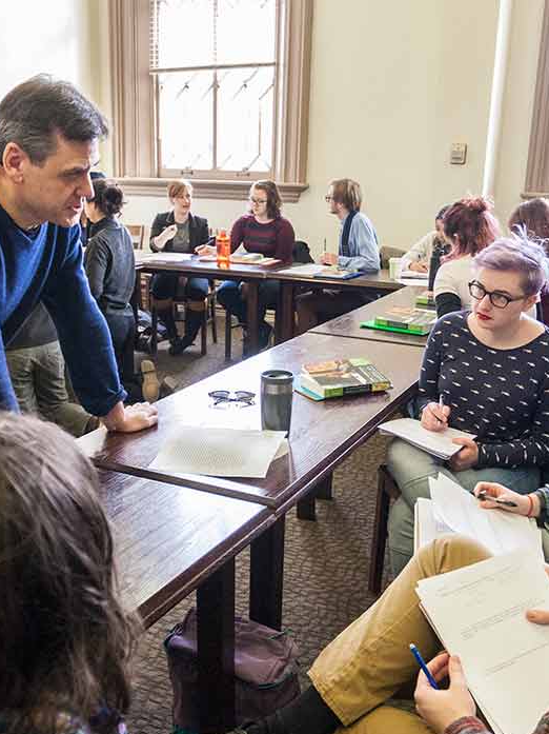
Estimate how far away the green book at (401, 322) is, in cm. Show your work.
Edge pixels: (374, 316), (433, 324)
True size ≈ 22.9 cm
Apparent size = √((433 - 374)² + (324 - 316)²) = 60 px
Focal length ≈ 780 px
Depth = focal length × true size / apparent size = 780 × 22.9 / 60 = 297.7 cm
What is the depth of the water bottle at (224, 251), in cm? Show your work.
Edge pixels: (222, 229), (224, 268)
True size ≈ 26.0 cm
Apparent size = √((224 - 222)² + (268 - 229)²) = 39 px
Depth = focal length × true size / apparent size = 780 × 26.0 / 39 = 520.0 cm
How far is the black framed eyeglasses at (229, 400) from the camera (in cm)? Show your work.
Edge pixels: (208, 396), (256, 396)
True size ≈ 12.6 cm
Apparent size = 256 - 208 = 48 px
Depth = focal length × true size / apparent size = 780 × 12.6 / 48 = 204.8 cm
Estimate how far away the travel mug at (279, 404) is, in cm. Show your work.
Edge pixels: (277, 369), (275, 431)
True size ≈ 13.8 cm
Apparent size = √((277 - 275)² + (431 - 369)²) = 62 px
Depth = focal length × true size / apparent size = 780 × 13.8 / 62 = 173.6 cm
